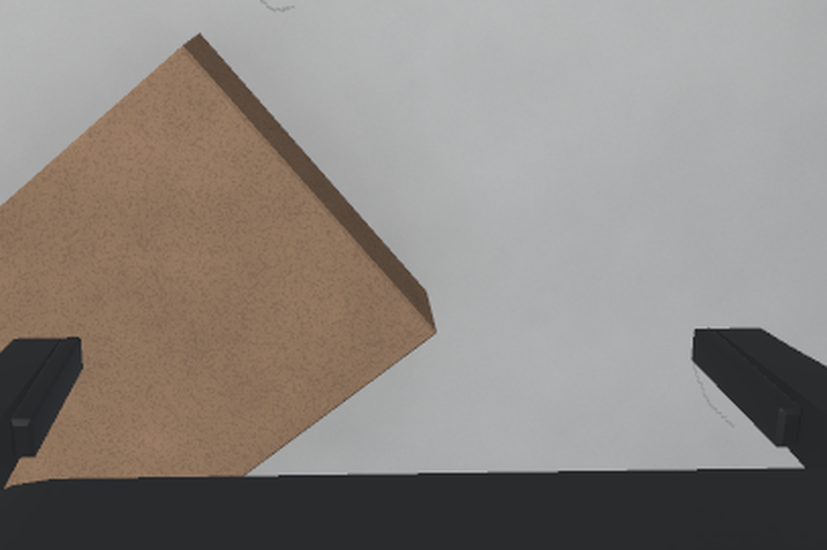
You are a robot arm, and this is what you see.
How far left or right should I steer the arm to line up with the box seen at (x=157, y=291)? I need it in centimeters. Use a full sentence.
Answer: The arm's lateral step to align the jaws with the box seen at (x=157, y=291) is 4.8 centimeters left.
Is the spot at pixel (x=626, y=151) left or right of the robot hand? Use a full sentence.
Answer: For alignment with the spot at pixel (x=626, y=151), the direction of travel is right.
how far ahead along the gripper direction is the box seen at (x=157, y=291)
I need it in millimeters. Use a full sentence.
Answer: Projected onto the approach axis, the distance from the fingertips to the box seen at (x=157, y=291) comes to 108 millimeters.
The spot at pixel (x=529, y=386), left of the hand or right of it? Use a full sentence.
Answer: The spot at pixel (x=529, y=386) is positioned to the gripper's right.
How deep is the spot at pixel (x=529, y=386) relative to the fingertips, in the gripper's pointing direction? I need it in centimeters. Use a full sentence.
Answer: Measured along the approach axis, the fingertips are short of the spot at pixel (x=529, y=386) by 13.4 centimeters.
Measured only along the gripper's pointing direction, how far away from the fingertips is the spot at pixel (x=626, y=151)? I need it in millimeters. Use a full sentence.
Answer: In the pointing direction, the distance still to close between the jaws and the spot at pixel (x=626, y=151) is 131 millimeters.
